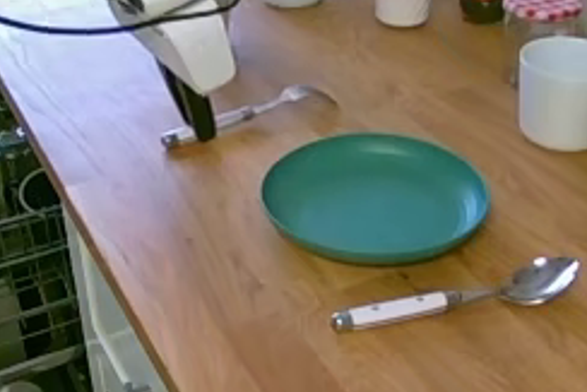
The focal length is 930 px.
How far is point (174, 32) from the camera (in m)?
0.748
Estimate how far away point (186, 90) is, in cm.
85.7
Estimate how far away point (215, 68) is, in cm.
77.4
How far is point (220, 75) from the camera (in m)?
0.780
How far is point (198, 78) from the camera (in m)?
0.771
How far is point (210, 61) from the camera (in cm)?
76.9
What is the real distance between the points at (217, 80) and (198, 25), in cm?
5.1
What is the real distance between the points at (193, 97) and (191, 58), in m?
0.109
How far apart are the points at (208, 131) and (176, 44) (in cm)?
16.5
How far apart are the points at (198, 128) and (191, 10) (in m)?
0.165
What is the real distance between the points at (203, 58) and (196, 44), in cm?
1.4
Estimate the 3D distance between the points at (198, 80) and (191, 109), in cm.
10.6
